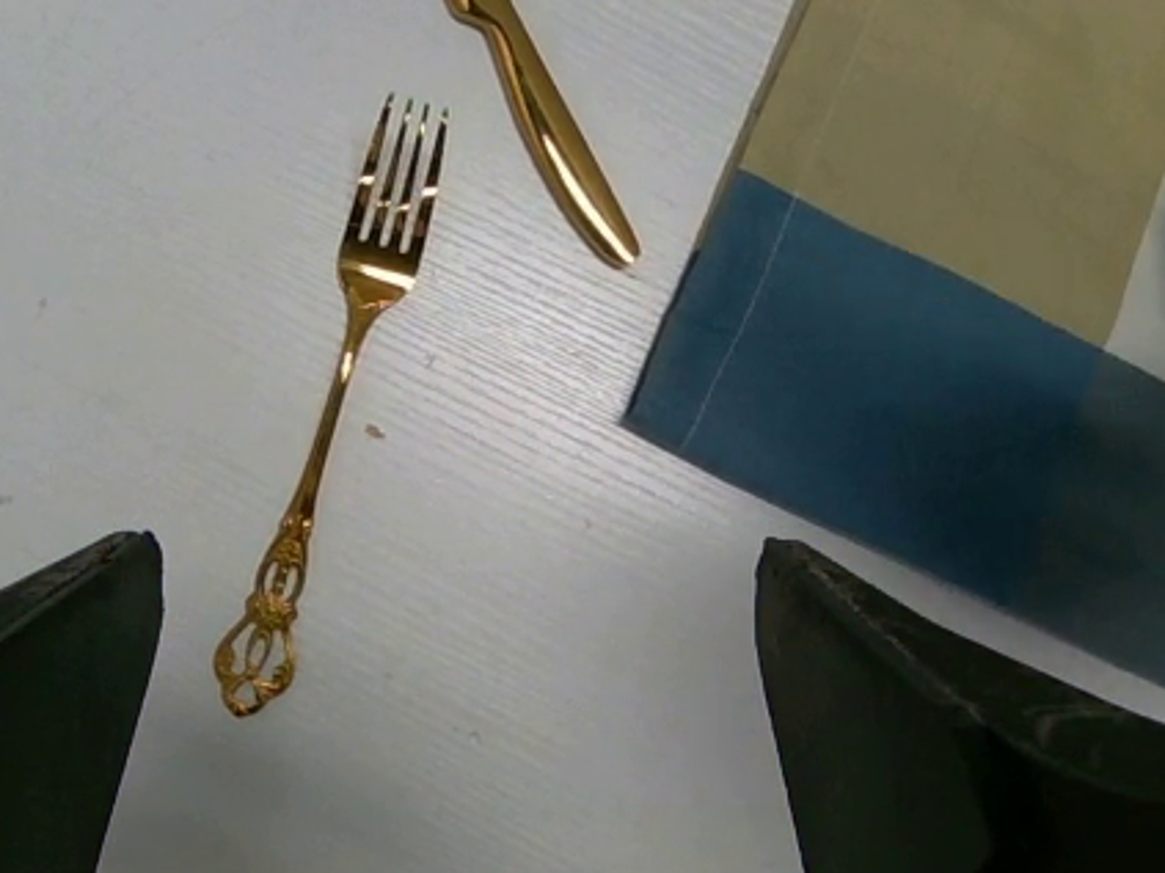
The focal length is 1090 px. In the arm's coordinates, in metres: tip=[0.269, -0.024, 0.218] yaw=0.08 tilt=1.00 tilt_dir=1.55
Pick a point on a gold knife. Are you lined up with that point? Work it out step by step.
Gold knife: pixel (477, 1)
Where the gripper would land, going straight down: (391, 557)
Error right in the image ~ 0.027 m
Error up in the image ~ 0.187 m
Image right, in the arm's axes = (cos(yaw), sin(yaw)) = (cos(0.08), sin(0.08)) = (0.997, 0.080)
Image up, in the arm's axes = (-sin(yaw), cos(yaw)) = (-0.080, 0.997)
Move = error right * image right + error up * image up = 0.027 * (0.997, 0.080) + 0.187 * (-0.080, 0.997) = (0.012, 0.189) m
Target = tip + move = (0.269, -0.024) + (0.012, 0.189) = (0.281, 0.165) m
Length of the move = sqrt(0.012**2 + 0.189**2) = 0.189 m
Lined up (within 0.02 m)? 0.189 >= 0.02, so no
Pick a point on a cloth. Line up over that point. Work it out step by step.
Cloth: pixel (968, 334)
Where the gripper would land, going straight down: (391, 557)
Error right in the image ~ 0.199 m
Error up in the image ~ 0.076 m
Image right, in the arm's axes = (cos(yaw), sin(yaw)) = (cos(0.08), sin(0.08)) = (0.997, 0.080)
Image up, in the arm's axes = (-sin(yaw), cos(yaw)) = (-0.080, 0.997)
Move = error right * image right + error up * image up = 0.199 * (0.997, 0.080) + 0.076 * (-0.080, 0.997) = (0.192, 0.092) m
Target = tip + move = (0.269, -0.024) + (0.192, 0.092) = (0.461, 0.068) m
Length of the move = sqrt(0.192**2 + 0.092**2) = 0.213 m
Lined up already (within 0.02 m)? 0.213 >= 0.02, so no
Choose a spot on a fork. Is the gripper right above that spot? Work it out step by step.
Fork: pixel (386, 224)
Where the gripper would land, going straight down: (391, 557)
Error right in the image ~ -0.002 m
Error up in the image ~ 0.111 m
Image right, in the arm's axes = (cos(yaw), sin(yaw)) = (cos(0.08), sin(0.08)) = (0.997, 0.080)
Image up, in the arm's axes = (-sin(yaw), cos(yaw)) = (-0.080, 0.997)
Move = error right * image right + error up * image up = -0.002 * (0.997, 0.080) + 0.111 * (-0.080, 0.997) = (-0.011, 0.111) m
Target = tip + move = (0.269, -0.024) + (-0.011, 0.111) = (0.258, 0.087) m
Length of the move = sqrt((-0.011)**2 + 0.111**2) = 0.112 m
Lined up (within 0.02 m)? 0.112 >= 0.02, so no
